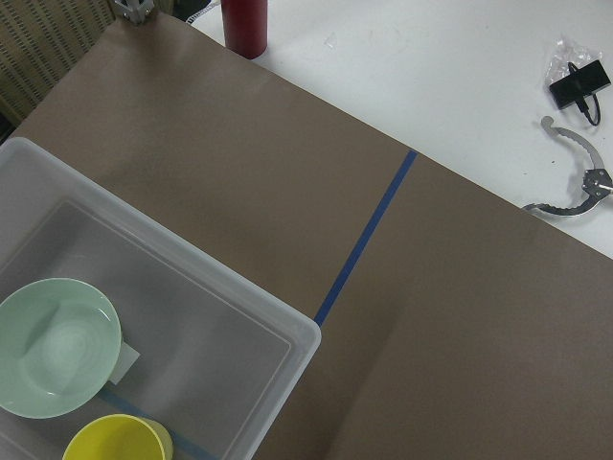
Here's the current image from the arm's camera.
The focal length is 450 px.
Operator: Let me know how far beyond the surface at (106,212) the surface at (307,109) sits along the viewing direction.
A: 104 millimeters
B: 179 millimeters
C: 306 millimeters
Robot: A
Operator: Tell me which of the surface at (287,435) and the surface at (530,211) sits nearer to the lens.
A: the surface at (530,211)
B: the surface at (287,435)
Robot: B
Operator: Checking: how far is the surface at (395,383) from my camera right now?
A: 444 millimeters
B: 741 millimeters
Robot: A
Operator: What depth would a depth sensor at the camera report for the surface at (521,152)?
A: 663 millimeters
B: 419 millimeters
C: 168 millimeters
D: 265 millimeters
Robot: A
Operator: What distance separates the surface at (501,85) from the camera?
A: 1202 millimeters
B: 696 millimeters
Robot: B
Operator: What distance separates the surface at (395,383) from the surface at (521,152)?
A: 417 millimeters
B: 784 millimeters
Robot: A
